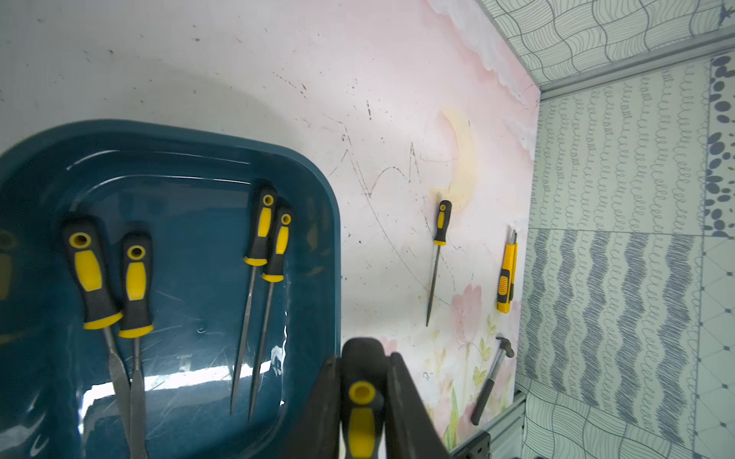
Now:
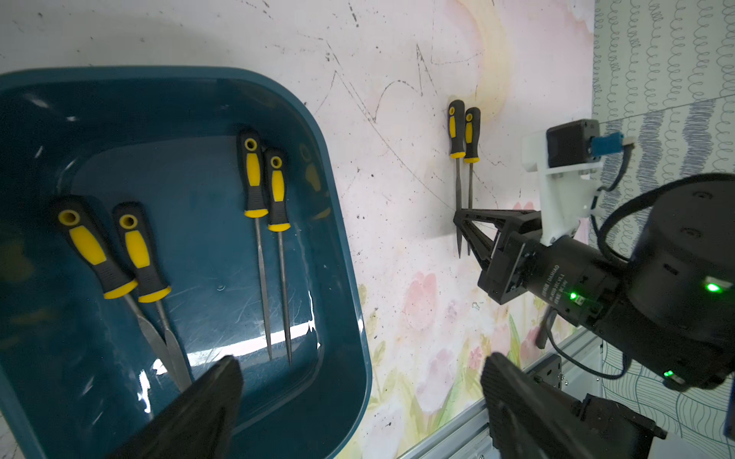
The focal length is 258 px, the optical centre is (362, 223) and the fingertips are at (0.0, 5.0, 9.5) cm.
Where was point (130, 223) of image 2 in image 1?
[137, 254]
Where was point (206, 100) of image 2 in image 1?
[239, 158]
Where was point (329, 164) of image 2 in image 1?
[339, 232]
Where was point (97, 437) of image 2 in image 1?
out of view
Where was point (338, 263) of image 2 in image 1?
[320, 320]
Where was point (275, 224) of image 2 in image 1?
[270, 275]
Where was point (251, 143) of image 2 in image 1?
[268, 199]
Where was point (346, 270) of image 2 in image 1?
[333, 332]
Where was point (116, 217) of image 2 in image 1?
[124, 245]
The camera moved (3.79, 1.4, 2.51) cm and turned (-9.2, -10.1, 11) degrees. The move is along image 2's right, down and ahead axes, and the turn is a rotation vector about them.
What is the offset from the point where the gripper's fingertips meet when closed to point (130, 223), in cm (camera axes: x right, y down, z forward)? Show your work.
Match in image 1: (137, 254)
Lens distortion: small
Corrected for the turn = (137, 254) rotated by (9.2, 10.1, -11) degrees = (214, 244)
Disparity in x = 214 − 130 = 84 px
Pixels from centre = 214 − 362 = -148 px
Depth = (focal length × move right − pixels from centre × move ahead) / disparity = (258 × 3.79 − (-148) × 2.51) / 84 = (977.82 − (-371.48)) / 84 = 1349.3 / 84 = 16.1 cm
Right of the camera = (x − centre x) × depth / focal length = (130 − 362) × 16.1 / 258 = -14.5 cm
Down from the camera = (y − centre y) × depth / focal length = (223 − 223) × 16.1 / 258 = 0.0 cm
From the fingertips = (right, down, depth) − fingertips = (-14.5, 0.0, 16.1) − (0.0, 5.0, 9.5) = (-14.5, -5.0, 6.6) cm
Would the fingertips close on that exact spot? no
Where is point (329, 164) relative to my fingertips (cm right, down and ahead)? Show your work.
Match in image 1: (339, 232)
Lens distortion: small
Corrected for the turn = (339, 232) rotated by (9.2, 10.1, -11) degrees = (383, 190)
Disparity in x = 383 − 329 = 54 px
Pixels from centre = 383 − 362 = 21 px
Depth = (focal length × move right − pixels from centre × move ahead) / disparity = (258 × 3.79 − 21 × 2.51) / 54 = (977.82 − 52.71) / 54 = 925.11 / 54 = 17.1 cm
Right of the camera ≈ -2.2 cm
Down from the camera ≈ -3.7 cm
From the fingertips = (right, down, depth) − fingertips = (-2.2, -3.7, 17.1) − (0.0, 5.0, 9.5) = (-2.2, -8.7, 7.6) cm
Would the fingertips close on that exact spot? no
